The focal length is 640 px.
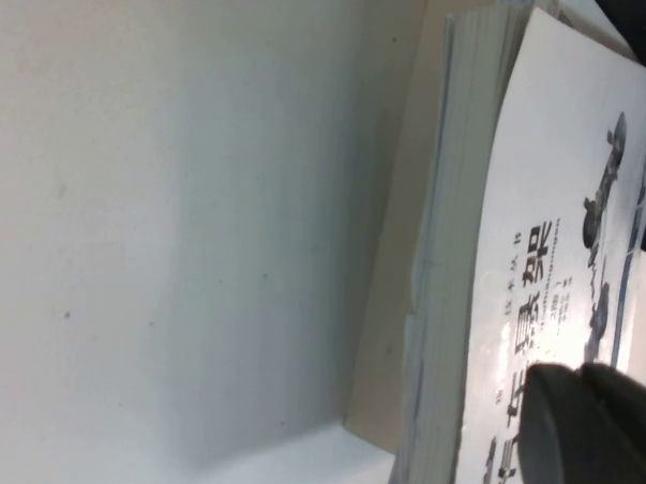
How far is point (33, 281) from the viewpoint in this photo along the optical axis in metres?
0.147

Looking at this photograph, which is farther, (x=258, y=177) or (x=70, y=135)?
(x=258, y=177)

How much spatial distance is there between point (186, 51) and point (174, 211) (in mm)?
42

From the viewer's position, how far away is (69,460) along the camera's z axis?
0.163m

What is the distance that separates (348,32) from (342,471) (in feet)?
0.571

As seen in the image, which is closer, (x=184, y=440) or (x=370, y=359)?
(x=184, y=440)

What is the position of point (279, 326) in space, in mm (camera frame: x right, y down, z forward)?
(-15, 29, 221)

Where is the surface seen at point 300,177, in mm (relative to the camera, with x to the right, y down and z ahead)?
(-8, -22, 217)

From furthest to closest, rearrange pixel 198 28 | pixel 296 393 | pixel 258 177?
pixel 296 393
pixel 258 177
pixel 198 28

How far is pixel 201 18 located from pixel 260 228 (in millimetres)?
65

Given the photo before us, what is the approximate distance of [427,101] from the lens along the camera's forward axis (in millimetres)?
259

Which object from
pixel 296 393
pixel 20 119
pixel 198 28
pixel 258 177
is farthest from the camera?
pixel 296 393

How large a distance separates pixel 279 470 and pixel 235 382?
0.157 ft

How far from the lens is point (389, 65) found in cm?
25.0

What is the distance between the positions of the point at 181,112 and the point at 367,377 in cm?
14.0

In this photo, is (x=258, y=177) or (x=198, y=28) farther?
(x=258, y=177)

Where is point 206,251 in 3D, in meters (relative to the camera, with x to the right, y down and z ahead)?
(-0.034, 0.003, 0.188)

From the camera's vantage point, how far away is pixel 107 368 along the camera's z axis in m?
0.168

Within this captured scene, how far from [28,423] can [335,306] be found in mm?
121

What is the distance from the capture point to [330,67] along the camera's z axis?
22.1 cm

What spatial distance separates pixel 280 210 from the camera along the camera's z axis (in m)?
0.212

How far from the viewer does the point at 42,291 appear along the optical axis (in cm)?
15.0

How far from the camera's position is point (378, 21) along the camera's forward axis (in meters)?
0.239
